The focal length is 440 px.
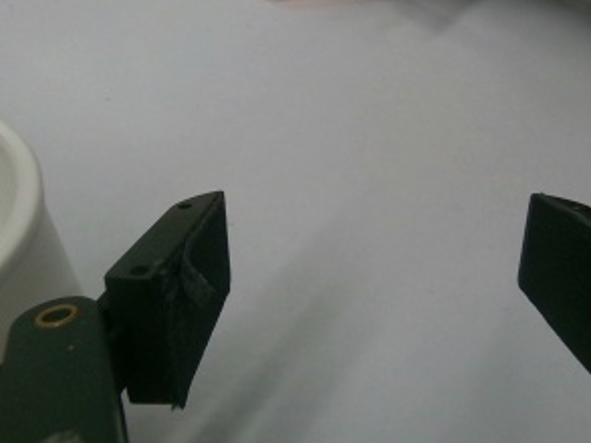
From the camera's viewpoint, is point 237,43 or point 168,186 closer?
point 168,186

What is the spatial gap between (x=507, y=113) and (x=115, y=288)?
245 millimetres

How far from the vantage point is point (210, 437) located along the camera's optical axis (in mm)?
138

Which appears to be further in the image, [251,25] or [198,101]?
[251,25]

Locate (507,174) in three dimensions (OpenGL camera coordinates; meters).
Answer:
(0.111, 0.025, -0.220)

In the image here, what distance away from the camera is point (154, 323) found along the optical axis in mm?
71

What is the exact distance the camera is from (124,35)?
239 mm

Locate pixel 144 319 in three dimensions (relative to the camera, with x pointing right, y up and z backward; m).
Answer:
(-0.024, -0.015, -0.071)

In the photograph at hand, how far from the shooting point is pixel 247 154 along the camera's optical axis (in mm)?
205

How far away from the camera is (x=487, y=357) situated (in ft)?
0.538

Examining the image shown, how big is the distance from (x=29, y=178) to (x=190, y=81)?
88 millimetres

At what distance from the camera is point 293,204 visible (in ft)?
0.630

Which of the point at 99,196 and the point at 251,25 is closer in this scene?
the point at 99,196

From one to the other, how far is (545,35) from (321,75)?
0.613ft

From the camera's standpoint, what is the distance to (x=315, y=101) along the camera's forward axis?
9.09 inches

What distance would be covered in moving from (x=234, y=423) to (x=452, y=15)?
295 millimetres

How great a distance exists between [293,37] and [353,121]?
7.3 centimetres

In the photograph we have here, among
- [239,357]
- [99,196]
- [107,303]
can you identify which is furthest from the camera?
[99,196]

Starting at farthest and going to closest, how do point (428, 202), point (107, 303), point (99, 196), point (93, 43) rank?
point (93, 43) > point (428, 202) > point (99, 196) > point (107, 303)

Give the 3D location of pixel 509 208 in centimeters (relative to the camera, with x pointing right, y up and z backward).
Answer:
(10.5, 0.6, -20.7)

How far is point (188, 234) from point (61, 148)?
0.141 metres

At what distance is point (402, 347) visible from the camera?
0.162 metres

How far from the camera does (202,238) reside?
87 millimetres
